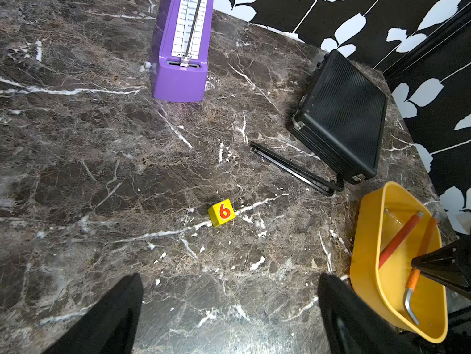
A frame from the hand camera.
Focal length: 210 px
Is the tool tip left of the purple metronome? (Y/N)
N

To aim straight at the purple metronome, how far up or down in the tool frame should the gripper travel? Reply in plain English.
It's 0.126 metres up.

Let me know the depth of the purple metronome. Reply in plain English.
I'd estimate 0.283 metres.

